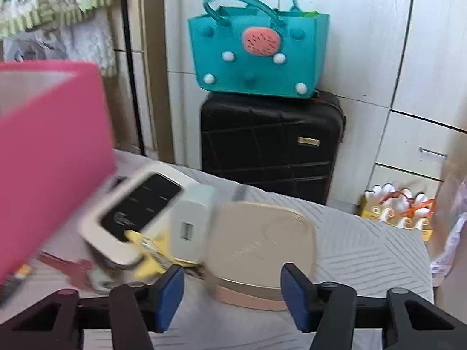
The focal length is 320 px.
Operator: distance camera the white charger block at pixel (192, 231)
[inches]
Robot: Roughly 7.9 inches
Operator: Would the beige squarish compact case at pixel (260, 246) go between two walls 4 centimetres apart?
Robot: No
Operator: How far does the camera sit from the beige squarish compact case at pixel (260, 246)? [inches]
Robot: Roughly 8.1 inches
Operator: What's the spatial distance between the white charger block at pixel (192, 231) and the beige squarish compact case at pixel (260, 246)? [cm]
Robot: Roughly 4.5 centimetres
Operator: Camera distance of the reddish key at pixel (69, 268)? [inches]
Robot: Roughly 8.4 inches
